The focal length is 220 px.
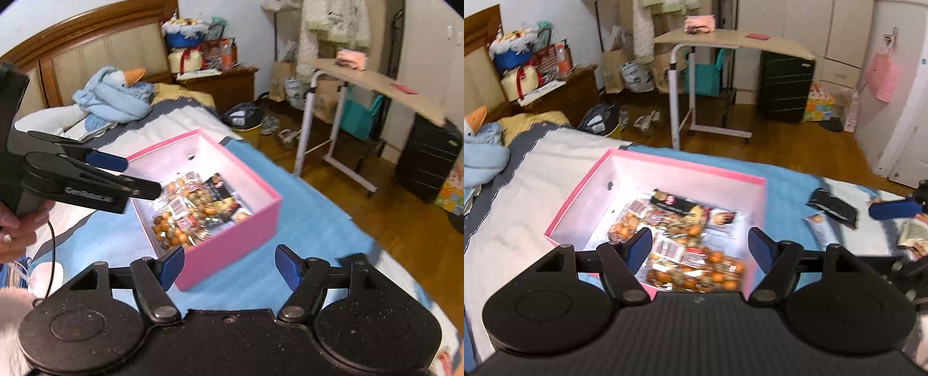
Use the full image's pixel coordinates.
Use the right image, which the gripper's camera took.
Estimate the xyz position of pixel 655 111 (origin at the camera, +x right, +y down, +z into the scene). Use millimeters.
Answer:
(-279, -522, 1430)

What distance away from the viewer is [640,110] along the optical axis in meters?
1.518

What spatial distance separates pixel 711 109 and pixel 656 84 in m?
0.436

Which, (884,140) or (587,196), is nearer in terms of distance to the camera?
(587,196)

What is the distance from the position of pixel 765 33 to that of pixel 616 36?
1061 millimetres

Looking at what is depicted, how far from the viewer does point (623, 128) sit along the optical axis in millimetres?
1394

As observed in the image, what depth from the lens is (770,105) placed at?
138.5 cm

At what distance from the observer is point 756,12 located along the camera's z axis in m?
1.087

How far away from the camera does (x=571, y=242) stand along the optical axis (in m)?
0.327

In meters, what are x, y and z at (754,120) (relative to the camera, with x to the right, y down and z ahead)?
(0.417, -0.476, 1.482)

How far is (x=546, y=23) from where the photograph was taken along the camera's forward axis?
28.16 inches

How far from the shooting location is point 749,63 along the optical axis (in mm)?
1375

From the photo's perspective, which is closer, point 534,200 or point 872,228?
point 872,228

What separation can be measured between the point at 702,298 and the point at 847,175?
140.3 cm

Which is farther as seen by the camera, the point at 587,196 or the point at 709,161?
the point at 709,161

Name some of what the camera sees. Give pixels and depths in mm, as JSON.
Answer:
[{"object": "pink box", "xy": [689, 170], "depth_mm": 367}, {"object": "rolling desk", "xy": [733, 41], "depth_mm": 661}]

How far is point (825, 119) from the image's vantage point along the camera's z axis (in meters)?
1.488

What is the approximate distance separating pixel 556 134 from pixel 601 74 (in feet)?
3.648
